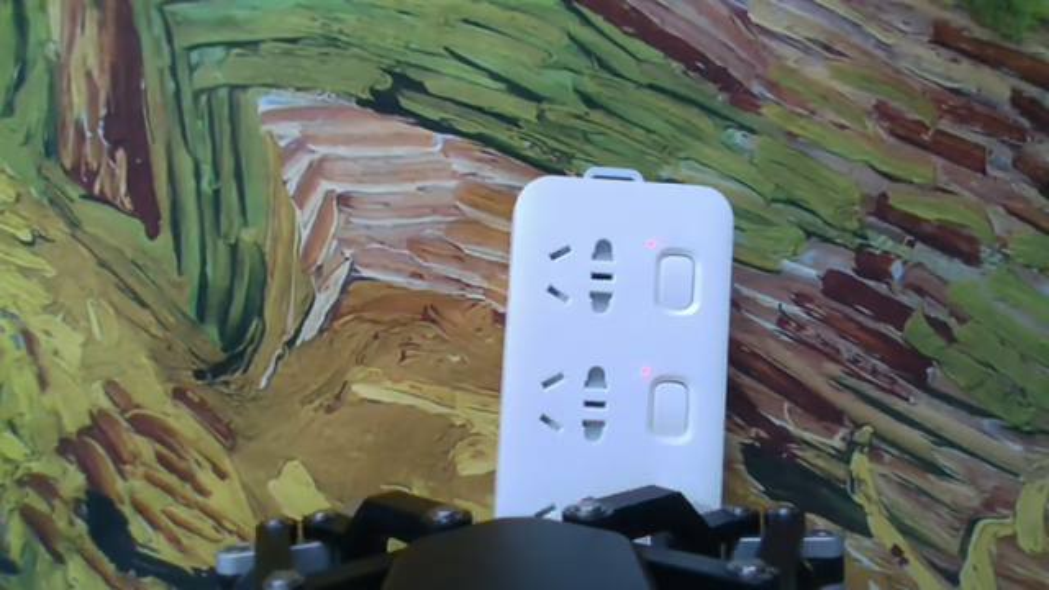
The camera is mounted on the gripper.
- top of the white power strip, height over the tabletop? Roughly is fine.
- 3 cm
